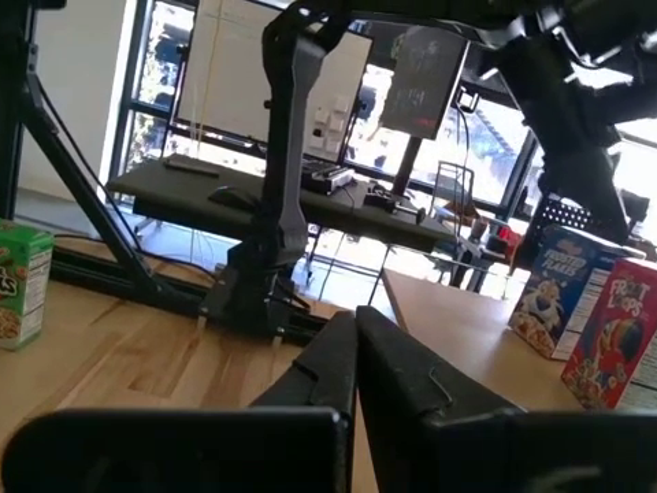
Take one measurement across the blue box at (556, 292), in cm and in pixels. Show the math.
Actual size ≈ 12.3 cm
Edge pixels: (523, 337), (597, 239)
Size in pixels = √((597 - 523)² + (337 - 239)²) = 123 px
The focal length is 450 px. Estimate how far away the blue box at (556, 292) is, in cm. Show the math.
Depth = focal length × actual size / size in pixels = 450 × 12.3 / 123 = 45.0 cm
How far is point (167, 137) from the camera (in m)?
3.425
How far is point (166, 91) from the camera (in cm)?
348.8
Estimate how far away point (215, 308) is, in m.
0.615
